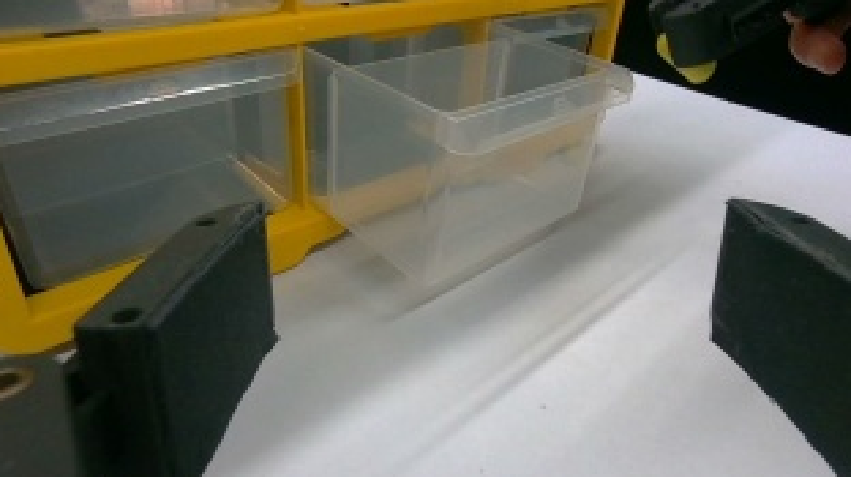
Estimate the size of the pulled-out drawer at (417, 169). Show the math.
Real span ≈ 13.4 cm
Edges: (321, 177), (590, 155)
Apparent span = √((590 − 321)² + (177 − 155)²) = 270 px
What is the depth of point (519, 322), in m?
0.273
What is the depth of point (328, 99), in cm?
25.6
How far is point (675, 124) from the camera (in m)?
0.524
